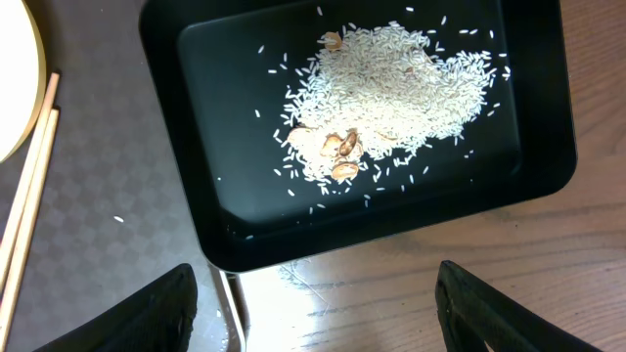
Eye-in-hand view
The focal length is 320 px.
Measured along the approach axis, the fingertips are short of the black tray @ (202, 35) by 17.9 cm.
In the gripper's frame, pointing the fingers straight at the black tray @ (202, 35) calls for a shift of 7.9 cm left and 6.8 cm up.
